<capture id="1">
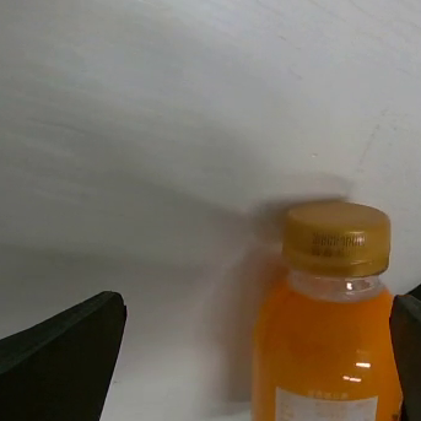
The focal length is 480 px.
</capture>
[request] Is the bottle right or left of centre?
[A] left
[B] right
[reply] [B] right
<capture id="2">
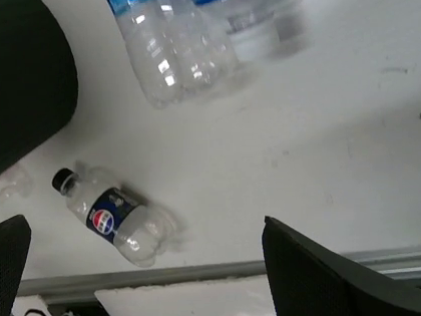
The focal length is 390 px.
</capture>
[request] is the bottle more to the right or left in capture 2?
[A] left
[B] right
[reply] [A] left
